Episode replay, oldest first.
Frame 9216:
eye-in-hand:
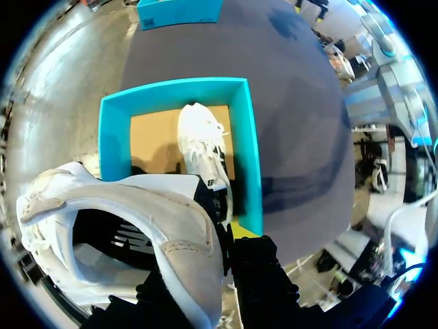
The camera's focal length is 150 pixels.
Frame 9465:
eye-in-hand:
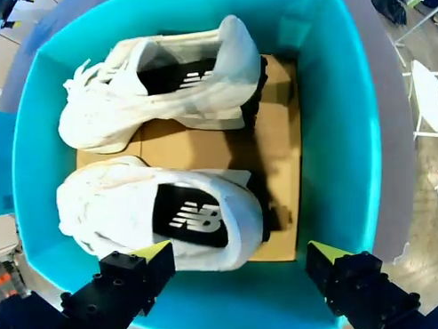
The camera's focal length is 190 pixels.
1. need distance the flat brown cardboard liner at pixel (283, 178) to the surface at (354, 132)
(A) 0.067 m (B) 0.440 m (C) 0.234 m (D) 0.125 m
D
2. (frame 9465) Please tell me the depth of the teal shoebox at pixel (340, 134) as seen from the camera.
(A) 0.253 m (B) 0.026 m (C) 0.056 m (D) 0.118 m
D
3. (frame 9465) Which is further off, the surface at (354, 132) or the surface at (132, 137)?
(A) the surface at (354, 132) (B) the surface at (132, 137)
B
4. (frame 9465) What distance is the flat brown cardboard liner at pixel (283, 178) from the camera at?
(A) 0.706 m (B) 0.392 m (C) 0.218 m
C
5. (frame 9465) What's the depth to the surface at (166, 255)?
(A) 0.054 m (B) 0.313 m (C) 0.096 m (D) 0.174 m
C
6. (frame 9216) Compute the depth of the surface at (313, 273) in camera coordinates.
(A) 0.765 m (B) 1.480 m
B
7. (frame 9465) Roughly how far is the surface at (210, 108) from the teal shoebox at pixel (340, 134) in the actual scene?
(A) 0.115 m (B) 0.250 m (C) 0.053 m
A
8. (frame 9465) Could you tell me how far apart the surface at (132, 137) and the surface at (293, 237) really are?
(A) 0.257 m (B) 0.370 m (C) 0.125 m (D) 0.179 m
A
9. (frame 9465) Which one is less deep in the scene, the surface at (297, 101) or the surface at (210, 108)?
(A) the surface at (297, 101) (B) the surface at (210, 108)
B
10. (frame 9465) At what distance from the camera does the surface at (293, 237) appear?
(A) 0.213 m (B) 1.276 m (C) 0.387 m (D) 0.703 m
A
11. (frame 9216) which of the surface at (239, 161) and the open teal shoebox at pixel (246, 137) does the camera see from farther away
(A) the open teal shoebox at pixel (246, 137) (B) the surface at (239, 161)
B
